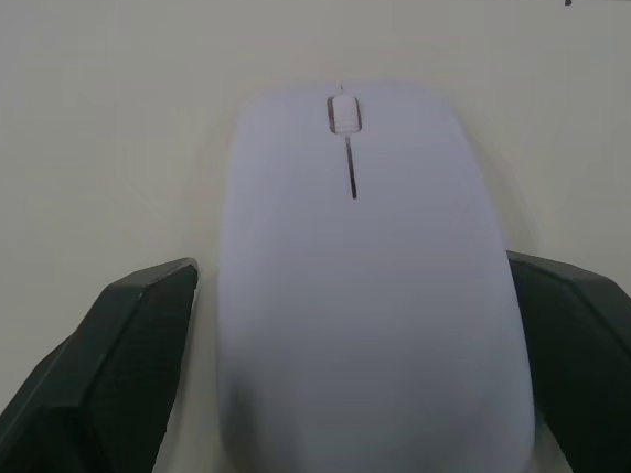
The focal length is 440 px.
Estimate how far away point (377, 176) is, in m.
0.093
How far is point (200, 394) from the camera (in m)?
0.082
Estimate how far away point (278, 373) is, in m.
0.072
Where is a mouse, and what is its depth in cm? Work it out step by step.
Location: (369, 298)
Edges: (218, 289), (514, 289)
Size in the image = 514 - 218 = 296 px
Real size ≈ 5.5 cm
Depth = focal length × real size / size in the image = 440 × 5.5 / 296 = 8.2 cm
